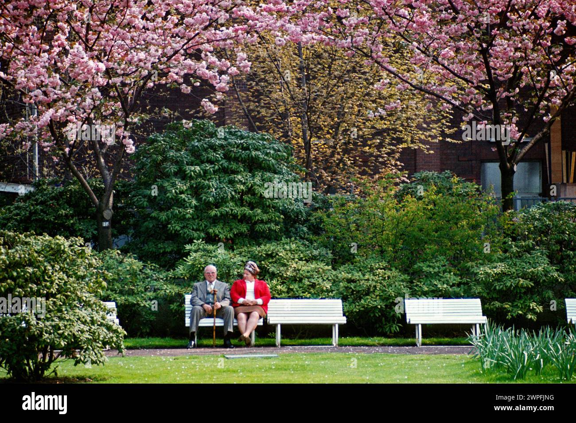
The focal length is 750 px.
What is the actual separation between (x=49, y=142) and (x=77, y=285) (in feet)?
26.4

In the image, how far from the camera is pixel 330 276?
14.3m

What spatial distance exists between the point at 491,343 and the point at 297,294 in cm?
517

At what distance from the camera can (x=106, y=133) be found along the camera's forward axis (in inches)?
645

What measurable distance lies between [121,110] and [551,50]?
31.0ft

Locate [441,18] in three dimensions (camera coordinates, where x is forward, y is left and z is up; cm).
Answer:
(1630, -335, 421)

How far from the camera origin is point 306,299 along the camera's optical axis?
13.2 m

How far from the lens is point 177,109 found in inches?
1013

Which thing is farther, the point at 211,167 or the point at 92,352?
the point at 211,167

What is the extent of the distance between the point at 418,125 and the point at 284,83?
18.3 feet

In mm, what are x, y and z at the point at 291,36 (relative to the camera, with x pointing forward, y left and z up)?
(16609, -84, 3882)

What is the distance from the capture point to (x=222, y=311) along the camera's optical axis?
41.2 feet

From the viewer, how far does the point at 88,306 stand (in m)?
9.23

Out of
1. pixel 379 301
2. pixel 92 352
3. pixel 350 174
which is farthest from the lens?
pixel 350 174

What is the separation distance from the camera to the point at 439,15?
1642 centimetres

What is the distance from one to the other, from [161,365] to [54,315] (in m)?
1.88

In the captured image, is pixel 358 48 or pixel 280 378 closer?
pixel 280 378

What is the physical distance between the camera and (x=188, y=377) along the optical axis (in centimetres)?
887

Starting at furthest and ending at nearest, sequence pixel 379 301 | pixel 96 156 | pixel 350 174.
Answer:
pixel 350 174
pixel 96 156
pixel 379 301

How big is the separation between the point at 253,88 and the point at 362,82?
11.5ft

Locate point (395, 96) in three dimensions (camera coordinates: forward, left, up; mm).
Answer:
(22641, -3239, 3481)

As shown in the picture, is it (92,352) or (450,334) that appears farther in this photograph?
(450,334)

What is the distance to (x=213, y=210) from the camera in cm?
1523
